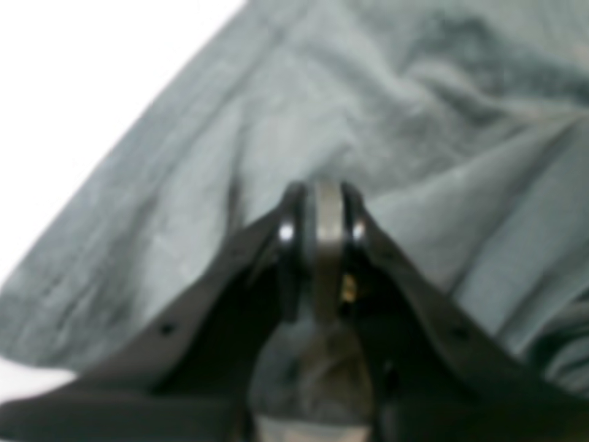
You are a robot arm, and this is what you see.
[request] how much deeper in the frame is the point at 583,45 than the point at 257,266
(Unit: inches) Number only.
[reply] 4.2
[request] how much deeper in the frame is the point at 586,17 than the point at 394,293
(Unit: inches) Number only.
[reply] 4.7
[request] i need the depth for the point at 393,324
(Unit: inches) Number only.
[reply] 2.9
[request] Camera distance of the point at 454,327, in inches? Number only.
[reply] 2.4
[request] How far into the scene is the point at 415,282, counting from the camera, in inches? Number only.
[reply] 2.9
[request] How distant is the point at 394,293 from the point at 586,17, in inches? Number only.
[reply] 9.5
